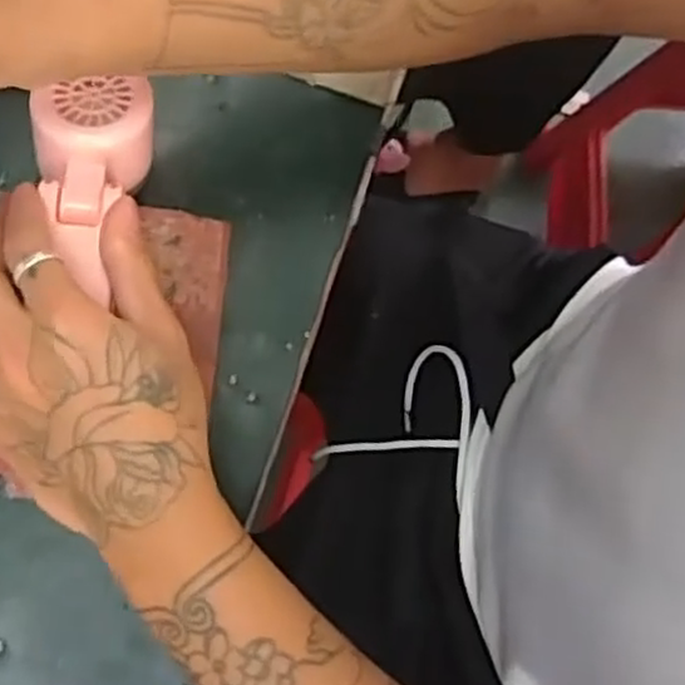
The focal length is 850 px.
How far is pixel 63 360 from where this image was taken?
31.3 cm

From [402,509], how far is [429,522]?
2.2 centimetres

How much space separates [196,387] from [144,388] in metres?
0.03

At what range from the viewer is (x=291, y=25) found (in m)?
0.36

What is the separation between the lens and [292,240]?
0.47 meters

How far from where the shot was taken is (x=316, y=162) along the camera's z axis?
0.48 metres

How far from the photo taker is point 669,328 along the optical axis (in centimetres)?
41.4

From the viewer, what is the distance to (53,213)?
372 millimetres

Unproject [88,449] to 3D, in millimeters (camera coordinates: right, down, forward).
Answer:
(-101, 43, 321)

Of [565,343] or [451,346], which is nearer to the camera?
[565,343]

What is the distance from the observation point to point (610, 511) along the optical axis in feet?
1.36

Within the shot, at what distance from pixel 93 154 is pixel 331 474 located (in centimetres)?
36.3

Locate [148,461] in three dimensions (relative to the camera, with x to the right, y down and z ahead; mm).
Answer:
(-77, 47, 327)

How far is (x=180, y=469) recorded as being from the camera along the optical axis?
0.33 metres

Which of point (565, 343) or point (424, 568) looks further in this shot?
point (424, 568)

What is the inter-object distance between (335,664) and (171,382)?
130mm

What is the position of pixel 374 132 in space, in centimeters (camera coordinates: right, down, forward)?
(1.4, -11.8, 49.3)

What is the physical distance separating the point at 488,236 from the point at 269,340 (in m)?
0.28

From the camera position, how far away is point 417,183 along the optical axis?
1264 millimetres

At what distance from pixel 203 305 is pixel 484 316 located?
261 mm
